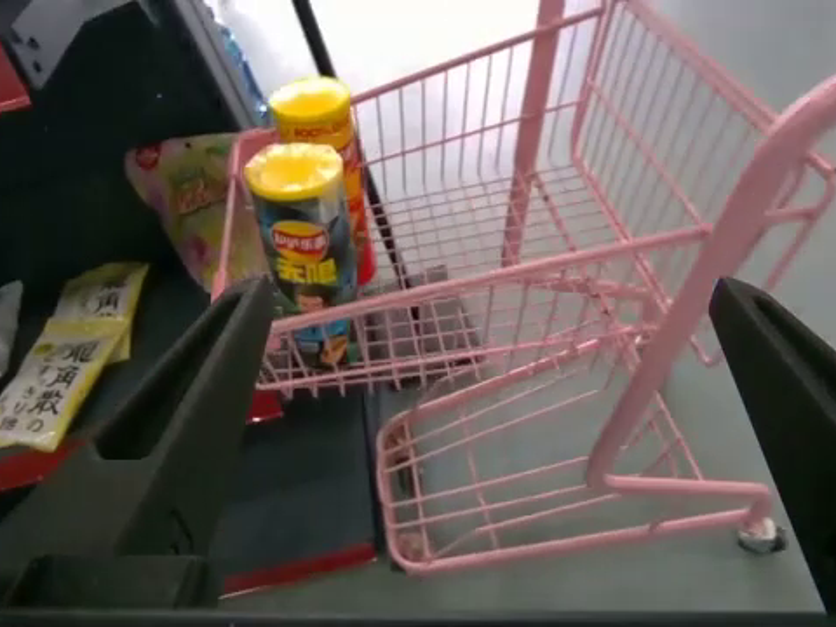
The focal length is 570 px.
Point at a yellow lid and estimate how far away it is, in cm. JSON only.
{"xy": [291, 173], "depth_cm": 40.6}
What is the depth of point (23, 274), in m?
0.852
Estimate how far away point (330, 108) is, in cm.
47.1
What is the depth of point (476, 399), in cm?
115.9
